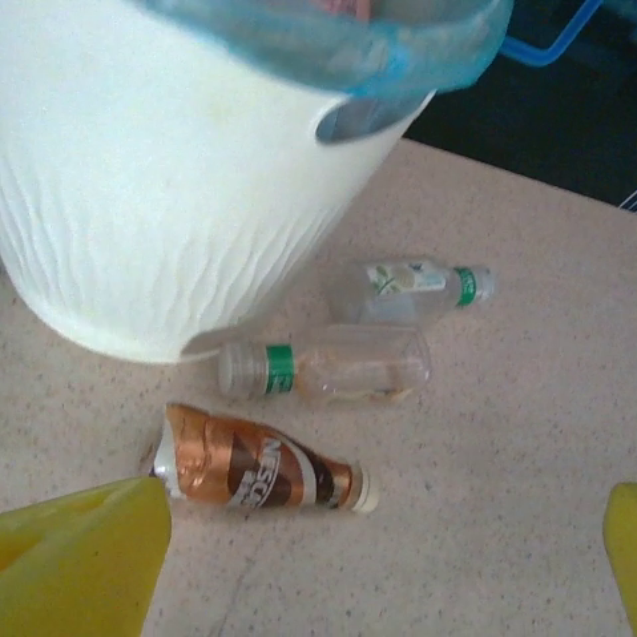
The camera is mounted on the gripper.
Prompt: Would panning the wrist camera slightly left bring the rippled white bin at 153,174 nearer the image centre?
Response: Yes

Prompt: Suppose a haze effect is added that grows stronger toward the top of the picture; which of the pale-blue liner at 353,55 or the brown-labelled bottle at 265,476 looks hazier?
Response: The pale-blue liner

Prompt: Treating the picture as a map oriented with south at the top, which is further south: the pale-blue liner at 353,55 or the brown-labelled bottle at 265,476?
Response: The pale-blue liner

